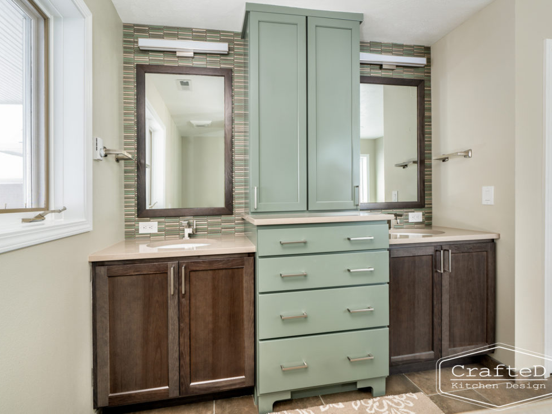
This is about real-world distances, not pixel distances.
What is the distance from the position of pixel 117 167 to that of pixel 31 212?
837 millimetres

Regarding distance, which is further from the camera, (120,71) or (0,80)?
(120,71)

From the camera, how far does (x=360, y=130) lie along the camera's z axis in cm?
247

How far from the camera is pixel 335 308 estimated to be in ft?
5.67

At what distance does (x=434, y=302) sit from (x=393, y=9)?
2.03 m

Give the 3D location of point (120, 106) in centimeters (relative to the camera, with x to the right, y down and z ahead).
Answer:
(-110, -72, 213)

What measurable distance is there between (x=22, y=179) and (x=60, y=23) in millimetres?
811

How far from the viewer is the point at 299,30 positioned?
2.07 m

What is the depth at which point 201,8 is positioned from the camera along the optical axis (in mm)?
2023

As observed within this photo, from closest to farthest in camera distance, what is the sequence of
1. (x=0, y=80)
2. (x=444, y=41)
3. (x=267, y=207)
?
1. (x=0, y=80)
2. (x=267, y=207)
3. (x=444, y=41)

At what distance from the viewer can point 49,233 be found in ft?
3.85

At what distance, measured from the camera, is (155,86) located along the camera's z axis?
222cm

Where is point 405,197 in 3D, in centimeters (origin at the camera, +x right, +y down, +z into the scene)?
(113, -9, 262)

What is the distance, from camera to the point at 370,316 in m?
1.77

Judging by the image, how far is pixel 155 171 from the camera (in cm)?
223

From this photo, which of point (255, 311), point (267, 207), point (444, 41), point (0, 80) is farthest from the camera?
point (444, 41)

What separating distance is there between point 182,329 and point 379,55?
2.51 meters

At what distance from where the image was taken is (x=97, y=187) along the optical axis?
169 cm

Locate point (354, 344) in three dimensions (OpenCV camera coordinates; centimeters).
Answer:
(46, 80, 176)

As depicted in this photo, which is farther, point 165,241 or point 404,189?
point 404,189

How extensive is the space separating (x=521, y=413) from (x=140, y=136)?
92.8 inches

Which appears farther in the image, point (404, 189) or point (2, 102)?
point (404, 189)

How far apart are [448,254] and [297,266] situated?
1.08 m
